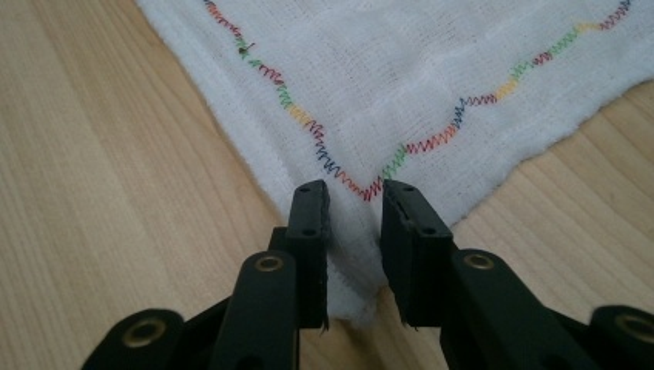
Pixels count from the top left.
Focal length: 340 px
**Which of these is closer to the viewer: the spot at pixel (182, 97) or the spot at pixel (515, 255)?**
The spot at pixel (515, 255), I think.

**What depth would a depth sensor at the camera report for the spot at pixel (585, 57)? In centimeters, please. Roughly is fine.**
Roughly 14 cm.

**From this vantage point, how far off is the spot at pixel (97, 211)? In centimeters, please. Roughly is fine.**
The depth is 12 cm.

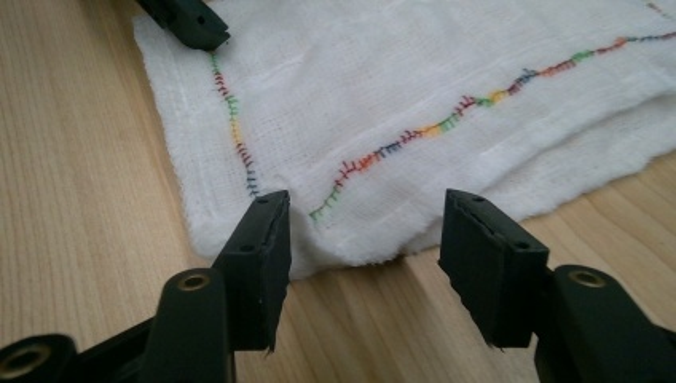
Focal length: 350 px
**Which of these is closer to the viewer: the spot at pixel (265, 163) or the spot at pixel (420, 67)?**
The spot at pixel (265, 163), I think.

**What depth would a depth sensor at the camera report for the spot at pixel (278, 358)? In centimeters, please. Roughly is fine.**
Roughly 11 cm.

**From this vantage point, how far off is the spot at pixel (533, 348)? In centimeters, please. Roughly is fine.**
The depth is 10 cm.

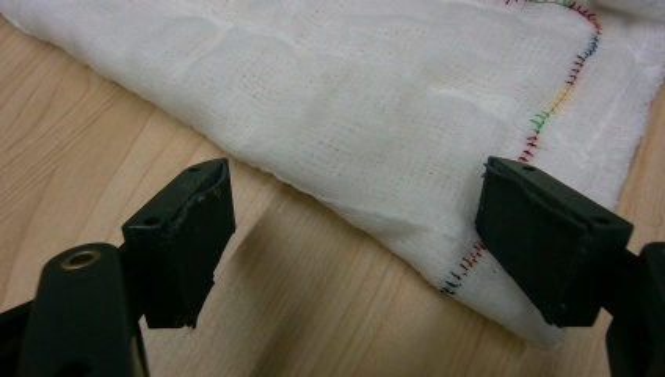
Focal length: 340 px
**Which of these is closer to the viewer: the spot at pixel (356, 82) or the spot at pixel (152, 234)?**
The spot at pixel (152, 234), I think.

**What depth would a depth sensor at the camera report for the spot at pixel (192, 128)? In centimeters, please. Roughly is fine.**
Roughly 12 cm.

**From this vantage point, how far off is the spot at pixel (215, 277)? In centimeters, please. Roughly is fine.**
The depth is 10 cm.

